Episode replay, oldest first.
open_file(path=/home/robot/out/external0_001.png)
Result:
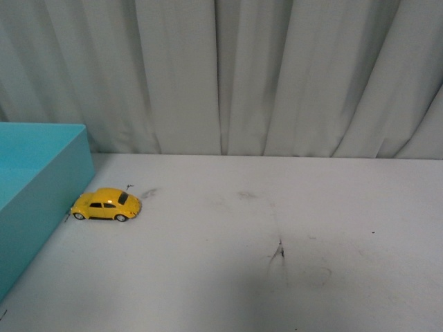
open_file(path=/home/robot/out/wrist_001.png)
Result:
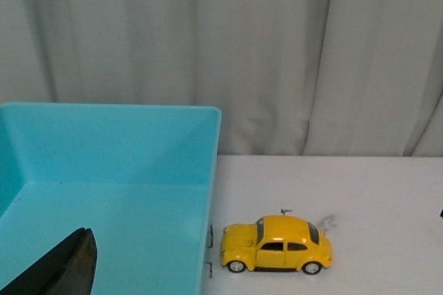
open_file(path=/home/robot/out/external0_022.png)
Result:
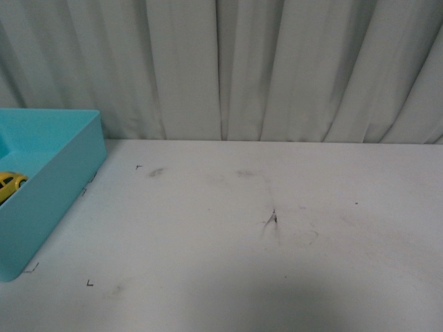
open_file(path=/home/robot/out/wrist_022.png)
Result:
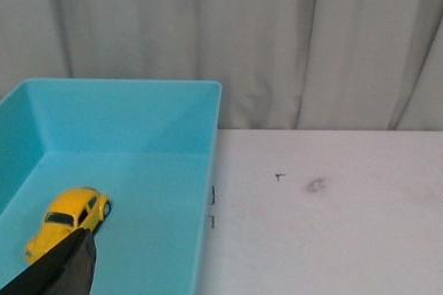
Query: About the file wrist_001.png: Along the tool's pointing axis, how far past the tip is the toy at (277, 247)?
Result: 0.230 m
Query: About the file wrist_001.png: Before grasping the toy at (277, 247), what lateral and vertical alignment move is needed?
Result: 0.034 m right / 0.224 m down
